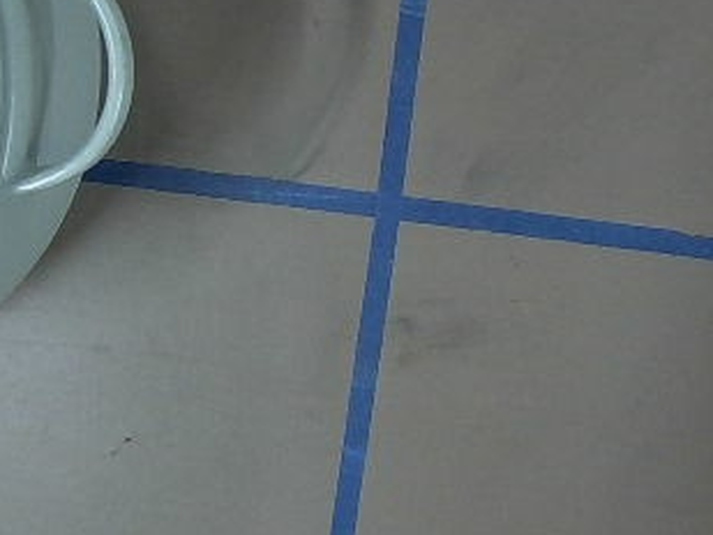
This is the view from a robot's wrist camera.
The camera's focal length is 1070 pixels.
the spot at pixel (388, 116) depth estimate	42cm
the spot at pixel (409, 363) depth estimate	44cm
the spot at pixel (654, 139) depth estimate	41cm
the spot at pixel (204, 360) depth estimate	44cm
the spot at pixel (402, 303) depth estimate	43cm
the spot at pixel (501, 287) depth estimate	43cm
